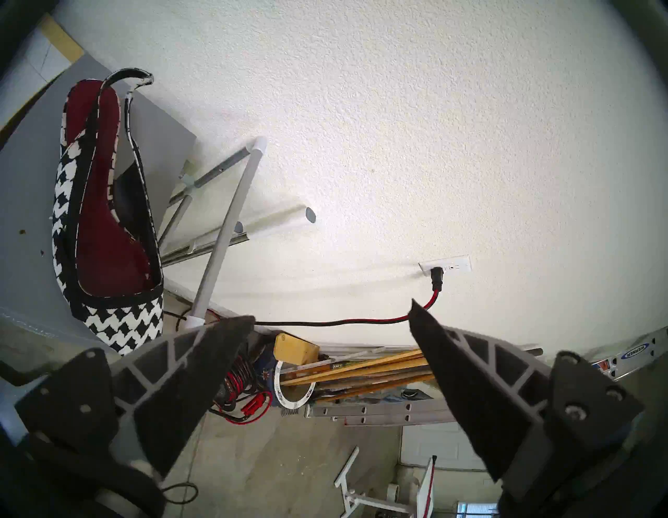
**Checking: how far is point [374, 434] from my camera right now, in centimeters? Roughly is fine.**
It's 268 cm away.

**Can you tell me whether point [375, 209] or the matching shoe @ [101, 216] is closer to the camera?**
The matching shoe @ [101, 216] is nearer the lens.

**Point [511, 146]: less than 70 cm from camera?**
yep

